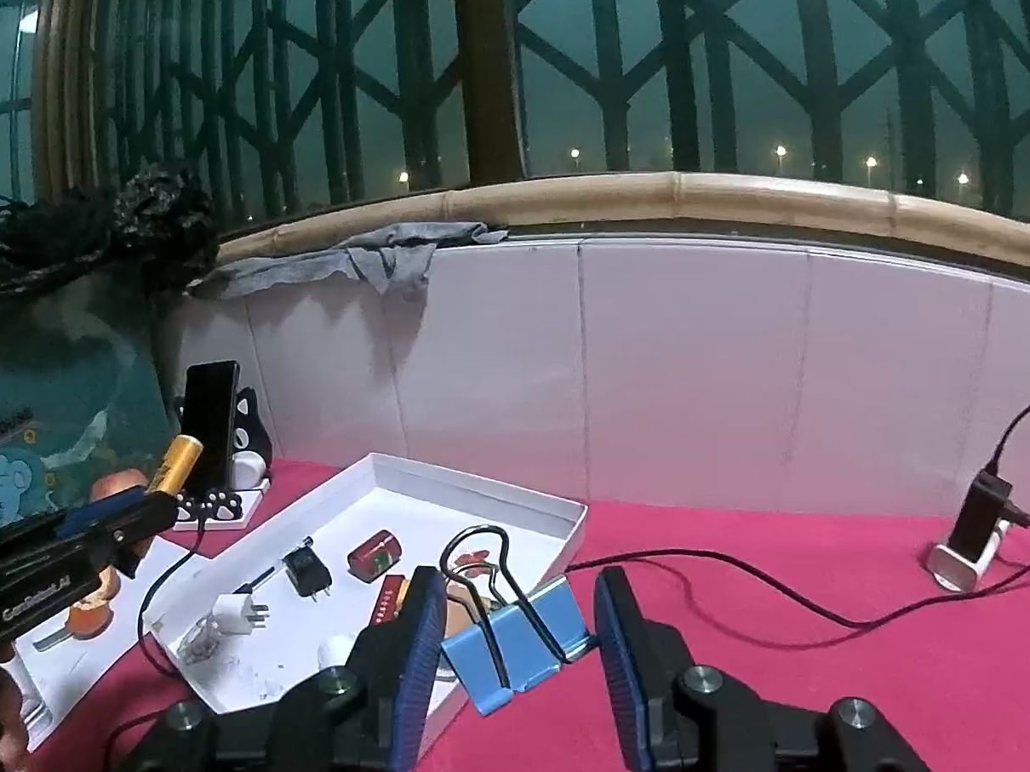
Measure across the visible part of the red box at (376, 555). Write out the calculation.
Actual size ≈ 4.9 cm
Endpoints: (351, 574), (398, 540)
Size in the image = √((398 - 351)² + (574 - 540)²) = 58 px
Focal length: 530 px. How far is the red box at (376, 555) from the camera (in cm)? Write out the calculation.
Distance = focal length × actual size / size in the image = 530 × 4.9 / 58 = 44.8 cm
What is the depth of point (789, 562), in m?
0.402
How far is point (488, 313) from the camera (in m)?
0.469
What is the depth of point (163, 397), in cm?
63.1
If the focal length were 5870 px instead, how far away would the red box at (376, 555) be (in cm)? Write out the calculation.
Distance = focal length × actual size / size in the image = 5870 × 4.9 / 58 = 495.9 cm
